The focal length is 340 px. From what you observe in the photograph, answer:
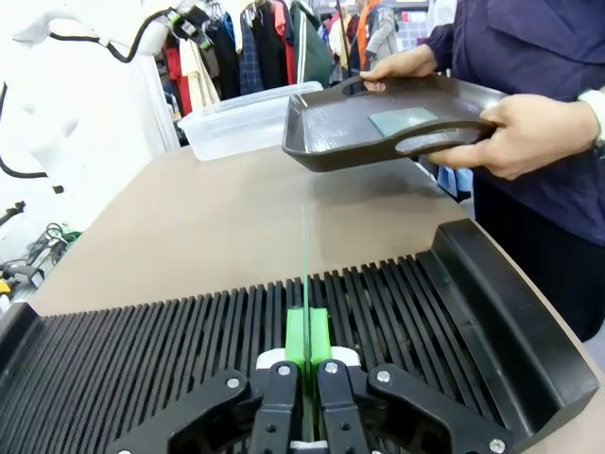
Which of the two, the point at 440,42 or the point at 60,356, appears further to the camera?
the point at 440,42

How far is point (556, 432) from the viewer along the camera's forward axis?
0.128 meters

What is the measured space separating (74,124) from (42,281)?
1.523 feet

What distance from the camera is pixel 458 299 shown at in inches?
8.63

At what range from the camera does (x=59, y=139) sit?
73.1cm

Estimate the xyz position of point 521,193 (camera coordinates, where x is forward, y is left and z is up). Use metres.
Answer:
(0.359, -0.270, 0.051)

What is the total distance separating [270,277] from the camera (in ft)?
1.012

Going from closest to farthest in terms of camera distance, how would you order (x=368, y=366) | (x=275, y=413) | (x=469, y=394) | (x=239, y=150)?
(x=275, y=413) < (x=469, y=394) < (x=368, y=366) < (x=239, y=150)

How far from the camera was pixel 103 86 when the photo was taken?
62.45 inches

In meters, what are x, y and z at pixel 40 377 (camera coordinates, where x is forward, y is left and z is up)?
(0.214, 0.230, -0.125)

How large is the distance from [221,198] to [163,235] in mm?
115

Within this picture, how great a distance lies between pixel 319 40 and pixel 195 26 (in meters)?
1.163

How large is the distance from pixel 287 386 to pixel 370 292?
0.164 m

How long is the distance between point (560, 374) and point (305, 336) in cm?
13.2

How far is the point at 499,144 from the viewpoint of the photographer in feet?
0.826

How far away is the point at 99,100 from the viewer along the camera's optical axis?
1.617 metres

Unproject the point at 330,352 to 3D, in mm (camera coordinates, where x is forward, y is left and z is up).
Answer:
(124, -10, -45)

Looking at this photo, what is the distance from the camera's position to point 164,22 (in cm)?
74.3

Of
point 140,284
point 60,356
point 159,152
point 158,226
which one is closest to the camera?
point 60,356

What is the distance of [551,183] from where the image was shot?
1.022 feet

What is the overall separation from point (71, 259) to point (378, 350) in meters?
0.478

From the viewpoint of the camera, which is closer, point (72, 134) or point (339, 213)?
point (339, 213)
